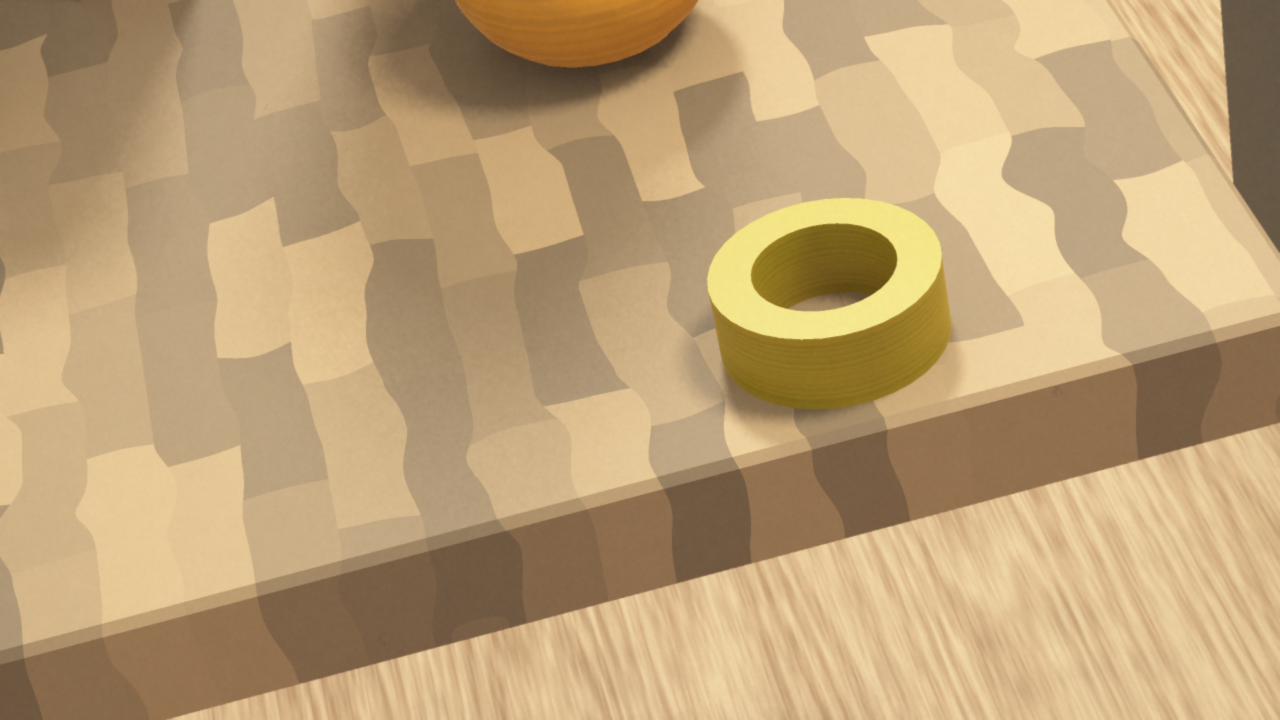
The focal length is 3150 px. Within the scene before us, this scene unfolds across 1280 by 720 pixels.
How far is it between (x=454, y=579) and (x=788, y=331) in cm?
8.8

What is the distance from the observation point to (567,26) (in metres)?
0.766

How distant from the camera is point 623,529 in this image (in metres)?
0.667

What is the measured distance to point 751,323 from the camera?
2.192 feet

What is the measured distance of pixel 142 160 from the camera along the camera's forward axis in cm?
79.9

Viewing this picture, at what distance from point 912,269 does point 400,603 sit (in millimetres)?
130

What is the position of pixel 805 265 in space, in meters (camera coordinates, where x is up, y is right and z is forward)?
(0.021, 0.037, 0.698)

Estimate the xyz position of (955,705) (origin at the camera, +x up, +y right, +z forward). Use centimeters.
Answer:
(-18.2, 16.6, 165.5)

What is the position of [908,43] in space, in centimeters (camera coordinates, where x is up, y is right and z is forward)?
(7.9, 6.7, 78.1)

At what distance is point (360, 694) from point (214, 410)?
3.442ft

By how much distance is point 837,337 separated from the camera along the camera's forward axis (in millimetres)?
660

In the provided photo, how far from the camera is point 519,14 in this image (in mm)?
766

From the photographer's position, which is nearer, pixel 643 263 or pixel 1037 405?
pixel 1037 405

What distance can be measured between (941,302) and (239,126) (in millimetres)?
216

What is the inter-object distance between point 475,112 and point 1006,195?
0.145m

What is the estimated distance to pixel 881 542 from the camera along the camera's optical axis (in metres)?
1.768

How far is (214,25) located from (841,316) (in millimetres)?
255

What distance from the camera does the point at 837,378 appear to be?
66.6 cm

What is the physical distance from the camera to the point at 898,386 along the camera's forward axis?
67.2cm
